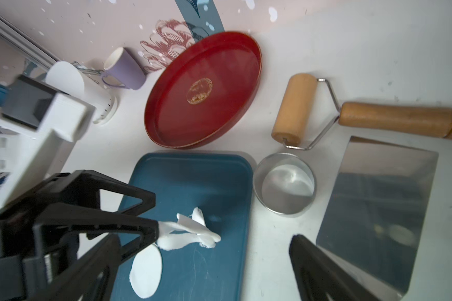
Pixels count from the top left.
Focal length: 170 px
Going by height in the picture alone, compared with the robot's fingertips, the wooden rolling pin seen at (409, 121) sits higher.
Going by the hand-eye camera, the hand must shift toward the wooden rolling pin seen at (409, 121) up.
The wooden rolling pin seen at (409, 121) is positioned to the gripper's right.
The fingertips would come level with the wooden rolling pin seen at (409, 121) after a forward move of 10.9cm.
